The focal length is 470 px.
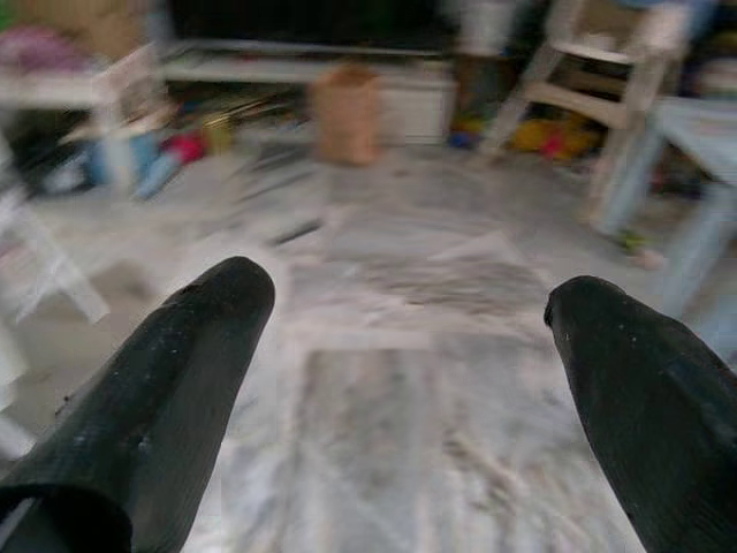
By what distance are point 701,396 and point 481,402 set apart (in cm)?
101.5

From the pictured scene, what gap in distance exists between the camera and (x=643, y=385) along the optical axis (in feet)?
0.231

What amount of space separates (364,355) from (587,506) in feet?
1.771

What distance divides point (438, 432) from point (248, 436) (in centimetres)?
38.5

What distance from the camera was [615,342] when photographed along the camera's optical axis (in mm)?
76

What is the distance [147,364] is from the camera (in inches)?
2.39

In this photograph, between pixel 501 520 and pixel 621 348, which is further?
pixel 501 520

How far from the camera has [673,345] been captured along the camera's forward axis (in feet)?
0.216

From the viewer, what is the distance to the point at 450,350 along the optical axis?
113.1 centimetres

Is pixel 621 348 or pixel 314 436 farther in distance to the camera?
pixel 314 436

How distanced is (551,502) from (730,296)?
1.972 ft

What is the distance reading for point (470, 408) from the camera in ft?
3.298

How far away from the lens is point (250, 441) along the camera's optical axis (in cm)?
91.9

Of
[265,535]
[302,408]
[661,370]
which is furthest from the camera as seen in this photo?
[302,408]

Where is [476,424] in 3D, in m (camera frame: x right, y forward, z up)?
(0.230, 0.977, -0.320)

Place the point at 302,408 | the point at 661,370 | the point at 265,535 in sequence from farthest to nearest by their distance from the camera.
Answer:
the point at 302,408
the point at 265,535
the point at 661,370

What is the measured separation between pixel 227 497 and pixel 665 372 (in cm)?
91.4

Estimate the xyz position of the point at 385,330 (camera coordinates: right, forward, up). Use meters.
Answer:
(0.046, 1.172, -0.145)

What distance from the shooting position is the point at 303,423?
0.955 meters

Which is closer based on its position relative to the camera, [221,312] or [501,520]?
[221,312]

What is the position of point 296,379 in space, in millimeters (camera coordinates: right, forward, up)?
(-157, 1036, -238)

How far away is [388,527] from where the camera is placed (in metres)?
0.816
